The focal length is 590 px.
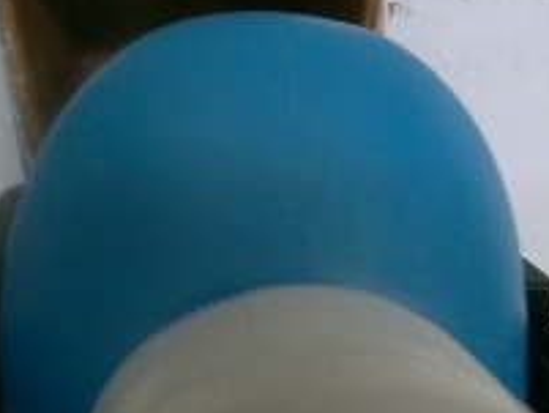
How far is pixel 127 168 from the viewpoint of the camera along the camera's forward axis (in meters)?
0.076

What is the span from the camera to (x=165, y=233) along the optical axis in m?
0.074

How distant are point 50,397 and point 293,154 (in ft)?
0.148

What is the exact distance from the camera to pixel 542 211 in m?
0.395

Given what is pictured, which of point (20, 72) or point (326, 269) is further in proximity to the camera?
point (20, 72)

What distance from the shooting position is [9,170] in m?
0.323

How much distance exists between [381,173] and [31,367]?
0.175ft

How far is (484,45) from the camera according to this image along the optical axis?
354 millimetres

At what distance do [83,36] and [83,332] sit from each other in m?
0.252

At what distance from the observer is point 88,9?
0.944 feet

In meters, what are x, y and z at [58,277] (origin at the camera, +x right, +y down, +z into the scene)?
(-0.029, 0.010, 0.076)

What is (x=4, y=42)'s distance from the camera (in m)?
0.145

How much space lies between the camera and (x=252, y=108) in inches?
3.15

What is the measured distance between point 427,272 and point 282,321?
24 mm

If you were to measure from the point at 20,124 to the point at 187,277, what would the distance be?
0.352 feet

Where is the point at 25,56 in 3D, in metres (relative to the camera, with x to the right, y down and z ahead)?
(-0.067, -0.041, 0.151)

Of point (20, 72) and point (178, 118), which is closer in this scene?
point (178, 118)

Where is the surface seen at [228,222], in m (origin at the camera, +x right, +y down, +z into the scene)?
(-0.006, 0.002, 0.075)

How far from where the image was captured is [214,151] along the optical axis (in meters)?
0.077

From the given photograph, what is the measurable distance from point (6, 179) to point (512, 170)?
0.980ft
